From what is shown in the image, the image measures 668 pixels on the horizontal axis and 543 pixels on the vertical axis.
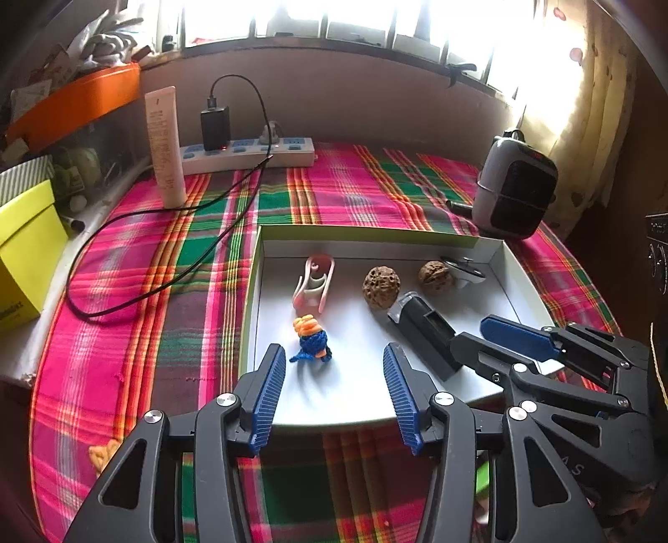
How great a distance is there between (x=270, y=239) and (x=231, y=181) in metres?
0.173

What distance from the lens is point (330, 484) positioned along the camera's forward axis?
0.367 ft

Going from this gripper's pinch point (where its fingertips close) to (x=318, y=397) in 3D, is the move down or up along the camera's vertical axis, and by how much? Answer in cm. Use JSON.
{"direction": "down", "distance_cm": 3.4}

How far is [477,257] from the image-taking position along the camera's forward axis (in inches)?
9.58

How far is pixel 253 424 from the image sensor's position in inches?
2.71

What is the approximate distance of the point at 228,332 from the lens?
16.9 centimetres

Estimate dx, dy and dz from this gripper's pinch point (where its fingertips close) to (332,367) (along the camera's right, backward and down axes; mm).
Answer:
(-1, -30, 19)

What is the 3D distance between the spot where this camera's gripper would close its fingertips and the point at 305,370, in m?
0.038

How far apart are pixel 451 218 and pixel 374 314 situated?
0.193 m

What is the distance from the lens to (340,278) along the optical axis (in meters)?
0.211

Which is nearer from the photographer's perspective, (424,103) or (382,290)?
(382,290)

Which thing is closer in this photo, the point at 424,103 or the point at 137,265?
the point at 137,265

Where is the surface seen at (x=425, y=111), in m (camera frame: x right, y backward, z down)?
(0.207, -0.458, -0.389)

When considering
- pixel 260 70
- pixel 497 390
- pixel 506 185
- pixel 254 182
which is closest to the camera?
pixel 497 390

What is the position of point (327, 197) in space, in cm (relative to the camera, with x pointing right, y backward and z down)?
(-0.8, -29.4, -10.3)

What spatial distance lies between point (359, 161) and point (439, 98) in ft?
0.977

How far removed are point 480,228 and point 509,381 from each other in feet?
0.867

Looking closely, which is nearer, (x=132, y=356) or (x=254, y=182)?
(x=132, y=356)

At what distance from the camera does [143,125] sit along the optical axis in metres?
0.332

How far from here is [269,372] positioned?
0.308ft

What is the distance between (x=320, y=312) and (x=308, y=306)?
0.034 ft

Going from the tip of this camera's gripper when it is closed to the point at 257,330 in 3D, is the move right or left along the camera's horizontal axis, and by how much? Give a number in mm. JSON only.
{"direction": "left", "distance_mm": 52}

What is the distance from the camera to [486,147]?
0.540 metres

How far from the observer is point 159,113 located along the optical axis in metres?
0.178

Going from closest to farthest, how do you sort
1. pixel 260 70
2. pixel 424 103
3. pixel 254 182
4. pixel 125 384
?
1. pixel 125 384
2. pixel 254 182
3. pixel 260 70
4. pixel 424 103

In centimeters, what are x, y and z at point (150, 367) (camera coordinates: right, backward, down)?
(-12.8, -14.0, 5.8)

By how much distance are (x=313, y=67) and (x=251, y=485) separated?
23.05 inches
